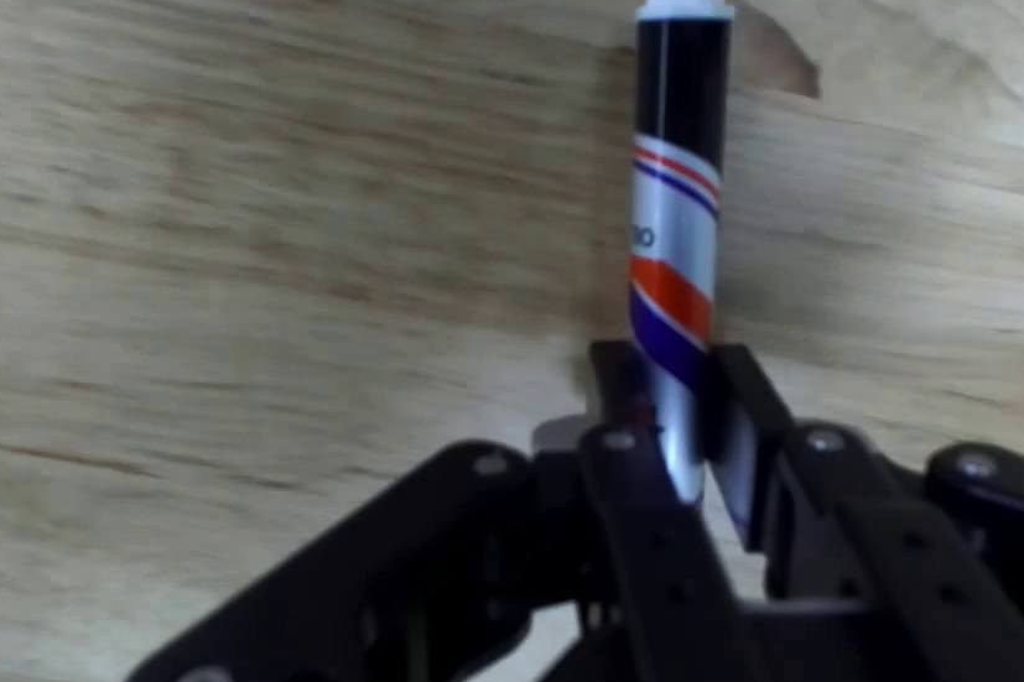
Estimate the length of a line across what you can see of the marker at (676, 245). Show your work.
Real size ≈ 1.5 cm
Opposite edges: (631, 243), (715, 248)
Size in pixels = √((715 − 631)² + (248 − 243)²) = 84 px
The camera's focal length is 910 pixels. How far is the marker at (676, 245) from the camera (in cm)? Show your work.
Depth = focal length × real size / size in pixels = 910 × 1.5 / 84 = 16.2 cm
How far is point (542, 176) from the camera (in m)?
0.175
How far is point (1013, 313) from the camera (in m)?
0.185
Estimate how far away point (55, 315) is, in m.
0.177
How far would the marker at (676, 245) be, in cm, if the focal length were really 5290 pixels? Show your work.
Depth = focal length × real size / size in pixels = 5290 × 1.5 / 84 = 94.5 cm
